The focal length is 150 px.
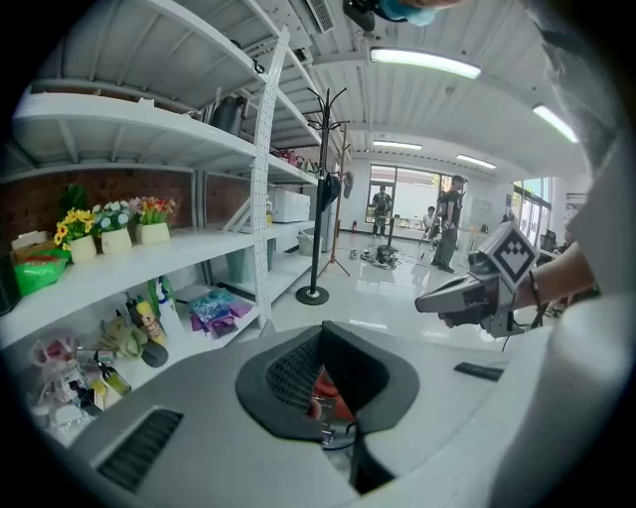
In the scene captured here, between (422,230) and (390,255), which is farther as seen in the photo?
(422,230)

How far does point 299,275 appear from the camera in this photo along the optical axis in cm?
134.9

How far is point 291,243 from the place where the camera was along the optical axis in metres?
2.434

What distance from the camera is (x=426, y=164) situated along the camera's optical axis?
162.18 inches

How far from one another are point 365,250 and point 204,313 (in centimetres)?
280.3

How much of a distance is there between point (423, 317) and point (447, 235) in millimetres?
1858

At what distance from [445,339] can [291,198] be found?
157.9 cm

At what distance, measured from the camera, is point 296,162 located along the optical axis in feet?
3.851

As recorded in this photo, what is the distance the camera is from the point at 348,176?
147.3cm

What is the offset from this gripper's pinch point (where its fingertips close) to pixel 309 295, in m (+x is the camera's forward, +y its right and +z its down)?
(1.173, -0.120, 0.312)

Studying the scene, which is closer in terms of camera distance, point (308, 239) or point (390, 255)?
point (308, 239)

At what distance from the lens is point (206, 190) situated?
0.880 metres

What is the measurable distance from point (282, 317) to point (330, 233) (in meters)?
1.804

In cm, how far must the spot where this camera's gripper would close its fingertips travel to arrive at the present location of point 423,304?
18.6

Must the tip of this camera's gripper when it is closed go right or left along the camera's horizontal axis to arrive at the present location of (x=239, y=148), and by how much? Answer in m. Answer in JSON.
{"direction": "left", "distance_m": 0.344}

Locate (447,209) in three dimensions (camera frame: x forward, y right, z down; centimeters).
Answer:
(205.4, 211.0, -74.0)

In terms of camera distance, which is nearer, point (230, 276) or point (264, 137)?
point (264, 137)

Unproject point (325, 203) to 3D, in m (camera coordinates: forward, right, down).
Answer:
(1.090, 0.023, -0.372)

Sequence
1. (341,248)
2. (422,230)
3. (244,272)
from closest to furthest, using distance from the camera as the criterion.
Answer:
(244,272) → (341,248) → (422,230)

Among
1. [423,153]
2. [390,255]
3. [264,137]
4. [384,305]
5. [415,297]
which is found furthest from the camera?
[423,153]

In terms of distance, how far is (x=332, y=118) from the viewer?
2.241m

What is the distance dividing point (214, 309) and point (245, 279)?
1.398 feet

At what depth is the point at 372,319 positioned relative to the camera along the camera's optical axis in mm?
1045

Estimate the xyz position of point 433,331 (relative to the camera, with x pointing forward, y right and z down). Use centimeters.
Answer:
(89.8, 83.2, 58.8)

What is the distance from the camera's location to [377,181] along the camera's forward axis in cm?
466.3

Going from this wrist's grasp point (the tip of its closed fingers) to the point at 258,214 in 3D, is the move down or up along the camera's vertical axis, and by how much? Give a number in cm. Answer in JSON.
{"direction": "up", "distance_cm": 24.8}

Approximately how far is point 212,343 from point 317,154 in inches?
142.95
